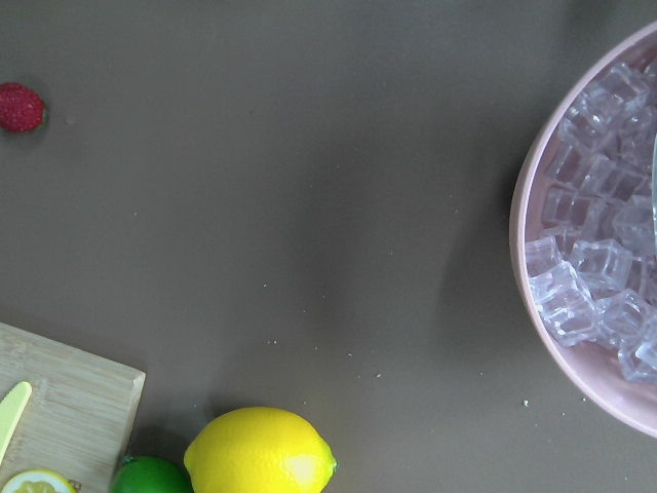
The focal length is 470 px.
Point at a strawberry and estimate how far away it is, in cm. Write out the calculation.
Location: (21, 108)
Edge pixels: (23, 84), (23, 133)
Size in pixels = 133 - 84 = 49 px
True size ≈ 3.1 cm
Depth = focal length × true size / size in pixels = 470 × 3.1 / 49 = 29.7 cm
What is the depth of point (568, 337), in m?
0.251
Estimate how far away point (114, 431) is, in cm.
32.6
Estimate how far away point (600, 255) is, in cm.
25.2
